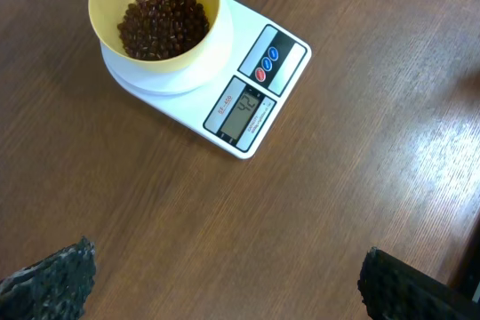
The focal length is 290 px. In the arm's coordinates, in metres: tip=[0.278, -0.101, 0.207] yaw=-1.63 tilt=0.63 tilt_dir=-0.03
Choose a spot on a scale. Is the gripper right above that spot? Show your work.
Scale: pixel (223, 96)
Where the gripper would land: (235, 227)
Offset right in the image ~ -0.014 m
Offset up in the image ~ 0.139 m
Image right, in the arm's axes = (cos(yaw), sin(yaw)) = (cos(-1.63), sin(-1.63)) = (-0.059, -0.998)
Image up, in the arm's axes = (-sin(yaw), cos(yaw)) = (0.998, -0.059)
Move = offset right * image right + offset up * image up = -0.014 * (-0.059, -0.998) + 0.139 * (0.998, -0.059) = (0.140, 0.006) m
Goal = tip + move = (0.278, -0.101) + (0.140, 0.006) = (0.418, -0.095) m
Distance to move = sqrt(0.140**2 + 0.006**2) = 0.140 m
Lined up (within 0.02 m)? 0.140 >= 0.02, so no
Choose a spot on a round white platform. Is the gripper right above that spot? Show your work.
Round white platform: pixel (175, 83)
Where the gripper would land: (235, 227)
Offset right in the image ~ -0.063 m
Offset up in the image ~ 0.148 m
Image right, in the arm's axes = (cos(yaw), sin(yaw)) = (cos(-1.63), sin(-1.63)) = (-0.059, -0.998)
Image up, in the arm's axes = (-sin(yaw), cos(yaw)) = (0.998, -0.059)
Move = offset right * image right + offset up * image up = -0.063 * (-0.059, -0.998) + 0.148 * (0.998, -0.059) = (0.151, 0.054) m
Goal = tip + move = (0.278, -0.101) + (0.151, 0.054) = (0.429, -0.047) m
Distance to move = sqrt(0.151**2 + 0.054**2) = 0.160 m
Lined up (within 0.02 m)? 0.160 >= 0.02, so no
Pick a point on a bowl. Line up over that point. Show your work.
Bowl: pixel (104, 28)
Where the gripper would land: (235, 227)
Offset right in the image ~ -0.124 m
Offset up in the image ~ 0.187 m
Image right, in the arm's axes = (cos(yaw), sin(yaw)) = (cos(-1.63), sin(-1.63)) = (-0.059, -0.998)
Image up, in the arm's axes = (-sin(yaw), cos(yaw)) = (0.998, -0.059)
Move = offset right * image right + offset up * image up = -0.124 * (-0.059, -0.998) + 0.187 * (0.998, -0.059) = (0.194, 0.113) m
Goal = tip + move = (0.278, -0.101) + (0.194, 0.113) = (0.472, 0.012) m
Distance to move = sqrt(0.194**2 + 0.113**2) = 0.225 m
Already lined up (within 0.02 m)? 0.225 >= 0.02, so no
